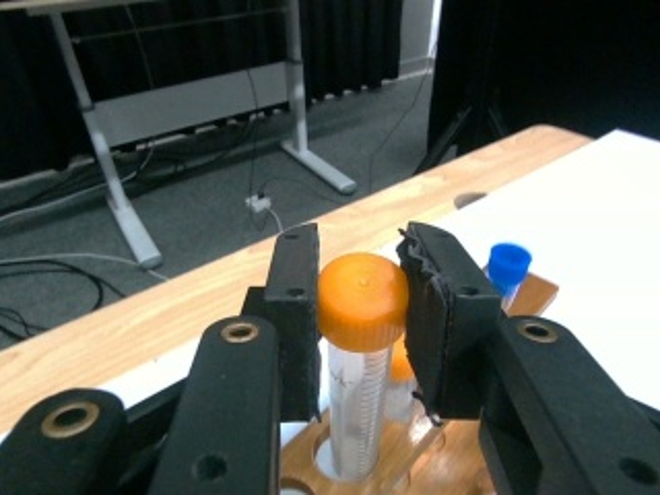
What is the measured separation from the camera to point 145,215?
1.569 metres

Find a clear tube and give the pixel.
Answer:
(353, 397)

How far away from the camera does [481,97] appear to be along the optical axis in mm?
1429

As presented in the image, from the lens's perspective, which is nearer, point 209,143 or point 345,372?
point 345,372

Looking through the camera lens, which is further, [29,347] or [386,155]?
[386,155]

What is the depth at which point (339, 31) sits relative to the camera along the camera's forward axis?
2.187 meters

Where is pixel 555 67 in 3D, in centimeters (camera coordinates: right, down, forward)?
(59.8, -47.9, 119.3)

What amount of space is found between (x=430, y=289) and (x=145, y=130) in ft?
5.380

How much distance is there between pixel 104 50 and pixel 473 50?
1.280 meters

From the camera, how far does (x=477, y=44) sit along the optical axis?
4.403 ft

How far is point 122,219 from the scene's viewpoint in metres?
1.485

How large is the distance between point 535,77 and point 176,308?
1270 millimetres

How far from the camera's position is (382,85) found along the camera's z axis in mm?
2583

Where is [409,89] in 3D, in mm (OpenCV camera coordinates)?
(448, -893, 2537)

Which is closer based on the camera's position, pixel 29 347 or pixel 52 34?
pixel 29 347

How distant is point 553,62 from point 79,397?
139.9 centimetres

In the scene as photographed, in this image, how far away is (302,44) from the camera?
2114mm

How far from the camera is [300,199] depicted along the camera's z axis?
5.325 ft
